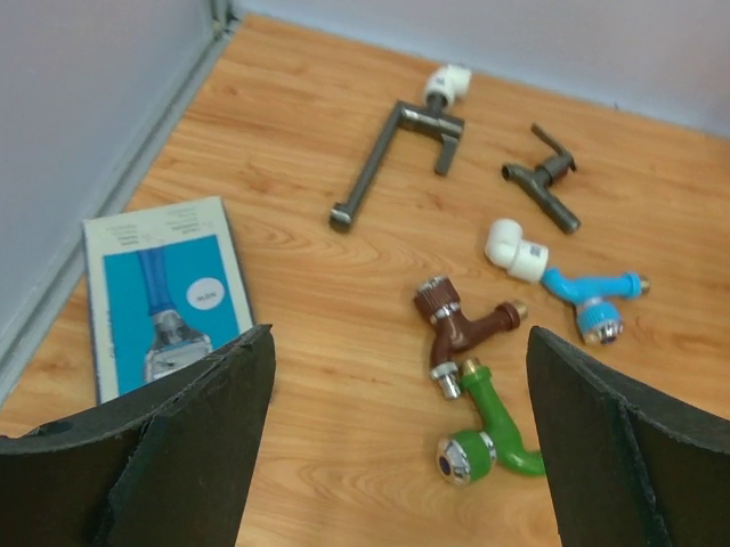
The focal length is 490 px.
From the lens, the surface at 161,505 is about 8.1 cm away.
From the lens, the surface at 653,331 is about 46.8 cm away.
From the lens, the surface at 224,34 is about 66.3 cm away.
From the lens, the surface at 226,362 is about 11.2 cm away.
From the lens, the surface at 25,275 is about 45.1 cm away.
From the lens, the surface at 418,114 is about 55.7 cm away.
Going straight from the surface at 161,505 to the surface at 418,114 covers 53.1 cm.
distance from the surface at 224,34 to the surface at 25,275 is roughly 39.6 cm
